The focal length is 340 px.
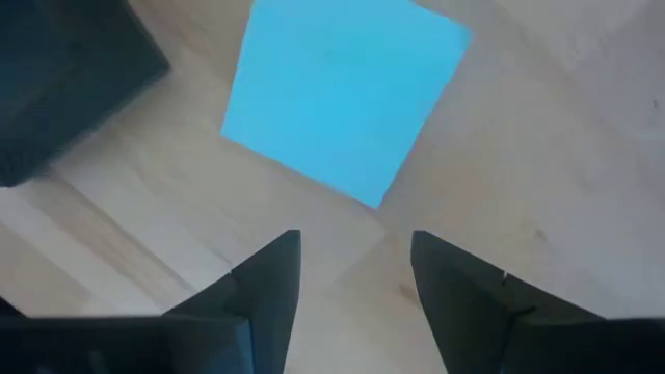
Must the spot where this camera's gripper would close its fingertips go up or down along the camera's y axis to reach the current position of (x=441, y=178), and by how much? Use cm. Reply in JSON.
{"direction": "up", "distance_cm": 2.2}

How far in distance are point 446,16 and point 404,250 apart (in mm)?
99

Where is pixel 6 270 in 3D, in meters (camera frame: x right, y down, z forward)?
(-0.198, 0.052, 0.203)

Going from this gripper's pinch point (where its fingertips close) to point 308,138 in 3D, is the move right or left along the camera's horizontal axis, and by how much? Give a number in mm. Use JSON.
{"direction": "left", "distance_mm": 21}

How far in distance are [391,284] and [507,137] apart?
82 millimetres

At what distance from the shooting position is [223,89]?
0.497 ft

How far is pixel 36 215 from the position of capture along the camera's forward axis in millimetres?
189

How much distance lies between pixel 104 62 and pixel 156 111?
3.0 cm

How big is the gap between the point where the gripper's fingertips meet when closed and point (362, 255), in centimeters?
5.1

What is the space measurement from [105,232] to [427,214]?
0.171 metres

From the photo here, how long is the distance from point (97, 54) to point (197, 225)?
3.60 inches

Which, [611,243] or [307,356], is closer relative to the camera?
[611,243]

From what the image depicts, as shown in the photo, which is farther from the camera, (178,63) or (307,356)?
(307,356)

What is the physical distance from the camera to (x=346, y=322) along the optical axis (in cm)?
16.8

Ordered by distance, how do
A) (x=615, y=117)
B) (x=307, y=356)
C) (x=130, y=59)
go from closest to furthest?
(x=615, y=117) → (x=130, y=59) → (x=307, y=356)

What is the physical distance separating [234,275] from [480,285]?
5.0 cm

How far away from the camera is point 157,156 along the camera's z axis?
0.543ft

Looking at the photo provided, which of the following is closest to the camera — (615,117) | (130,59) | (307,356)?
(615,117)

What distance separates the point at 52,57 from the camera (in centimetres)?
15.3

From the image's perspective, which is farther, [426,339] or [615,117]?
[426,339]

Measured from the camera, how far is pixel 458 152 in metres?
0.140

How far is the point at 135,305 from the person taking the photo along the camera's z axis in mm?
191

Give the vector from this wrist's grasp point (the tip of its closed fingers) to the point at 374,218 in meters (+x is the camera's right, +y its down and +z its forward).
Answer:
(0.009, -0.003, 0.044)

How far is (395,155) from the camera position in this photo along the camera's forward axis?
0.142 m

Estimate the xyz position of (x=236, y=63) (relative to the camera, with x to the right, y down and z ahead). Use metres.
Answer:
(-0.042, -0.054, 0.148)

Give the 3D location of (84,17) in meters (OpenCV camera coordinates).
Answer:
(-0.112, -0.076, 0.150)

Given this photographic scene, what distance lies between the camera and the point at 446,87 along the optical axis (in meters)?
0.135
